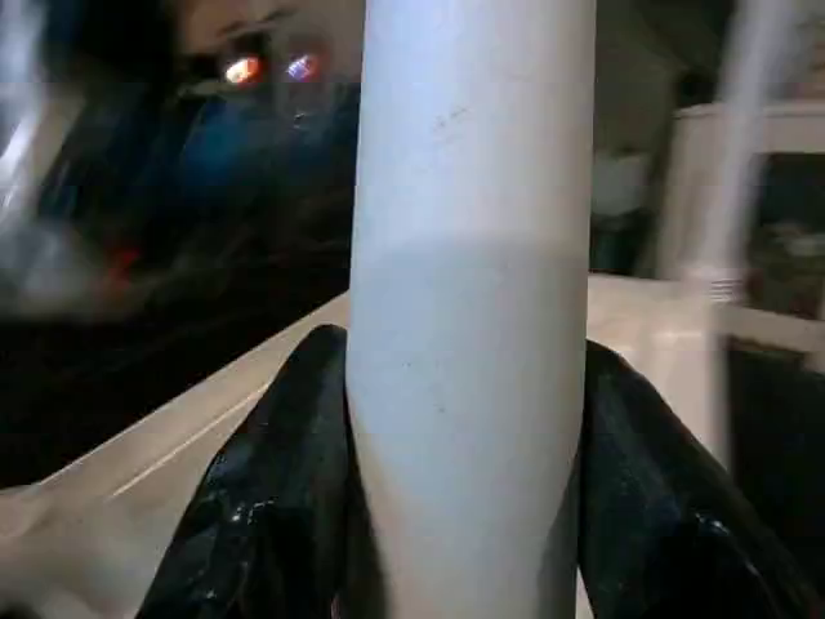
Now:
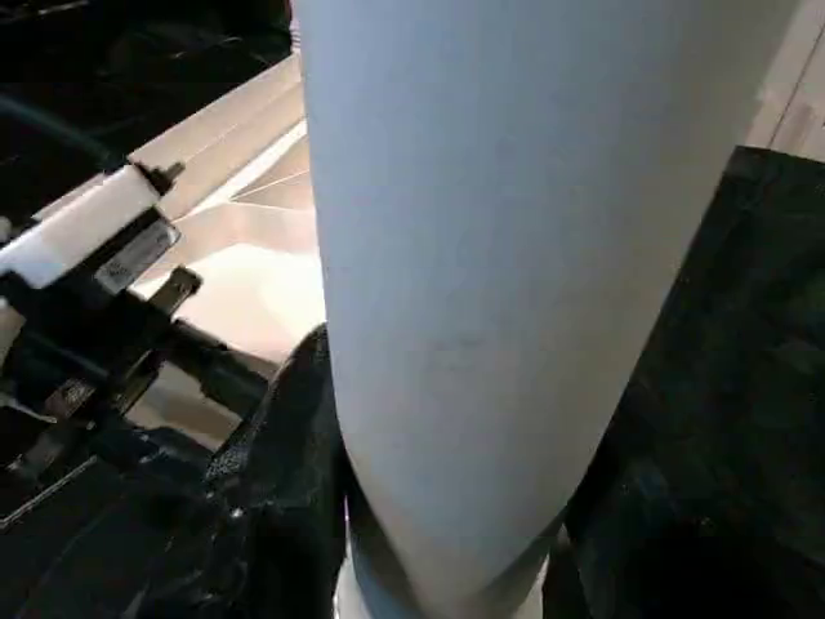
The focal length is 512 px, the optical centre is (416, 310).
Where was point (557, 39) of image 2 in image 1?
out of view
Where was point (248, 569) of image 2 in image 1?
on the gripper
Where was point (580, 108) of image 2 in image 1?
out of view
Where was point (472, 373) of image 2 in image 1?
out of view
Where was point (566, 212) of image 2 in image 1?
out of view
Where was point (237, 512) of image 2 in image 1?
on the gripper
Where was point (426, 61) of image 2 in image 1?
out of view
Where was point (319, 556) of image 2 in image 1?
on the gripper
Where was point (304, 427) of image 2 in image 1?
on the gripper
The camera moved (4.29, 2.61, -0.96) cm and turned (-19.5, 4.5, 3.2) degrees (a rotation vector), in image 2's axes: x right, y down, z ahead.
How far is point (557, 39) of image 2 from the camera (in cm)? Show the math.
Same point in image 1: out of view, so can't triangulate
Depth by eye ≈ 3.6 cm
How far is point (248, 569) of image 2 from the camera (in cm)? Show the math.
Same point in image 1: it moves with the camera, so can't triangulate
Depth by eye ≈ 5.3 cm
